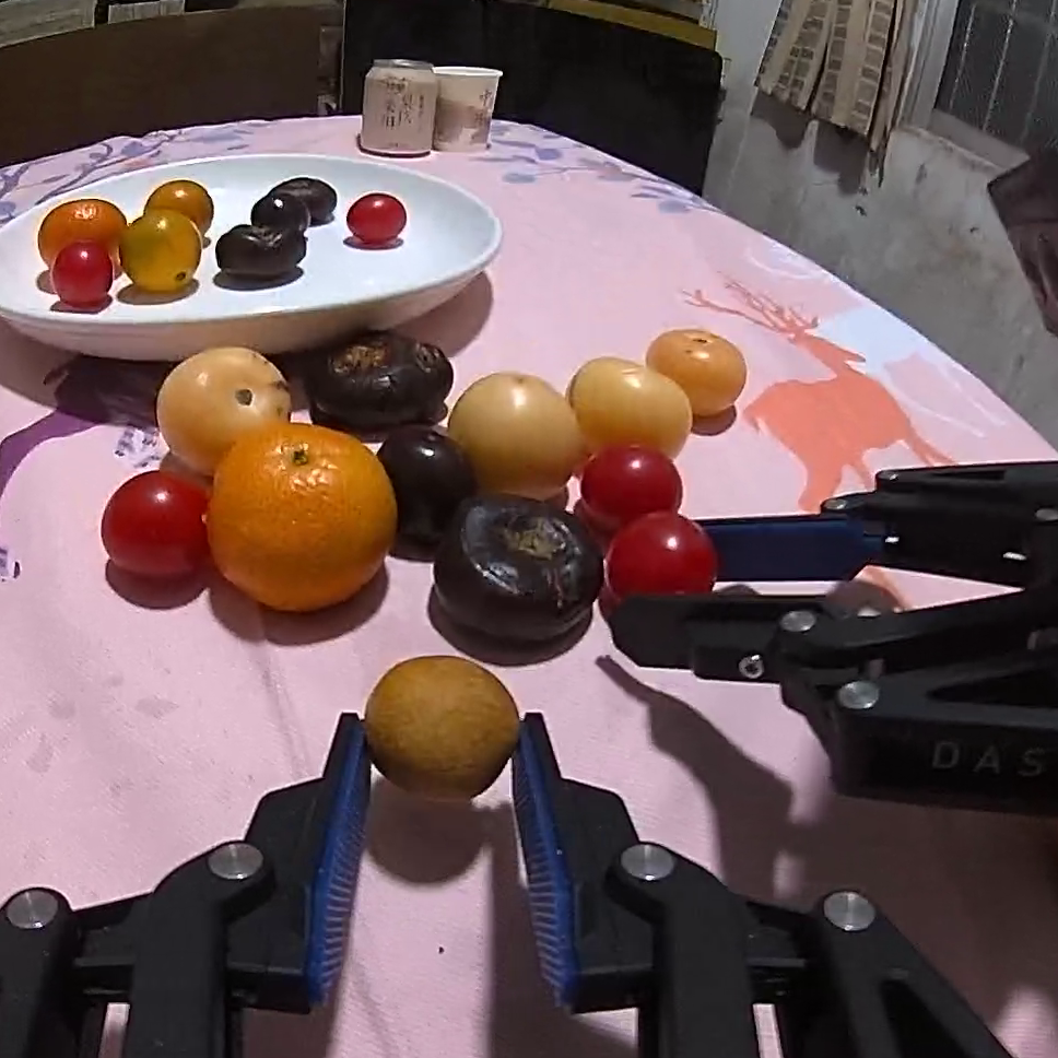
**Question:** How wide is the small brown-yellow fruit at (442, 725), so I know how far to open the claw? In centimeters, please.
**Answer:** It measures about 2.6 centimeters.

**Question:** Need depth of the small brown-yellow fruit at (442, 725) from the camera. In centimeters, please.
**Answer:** Approximately 10.7 centimeters.

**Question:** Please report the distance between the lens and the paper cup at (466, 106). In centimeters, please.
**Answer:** Approximately 51.4 centimeters.

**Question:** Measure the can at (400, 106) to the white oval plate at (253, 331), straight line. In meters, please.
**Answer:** 0.426 meters or so.

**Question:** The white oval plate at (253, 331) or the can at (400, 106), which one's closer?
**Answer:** The white oval plate is in front.

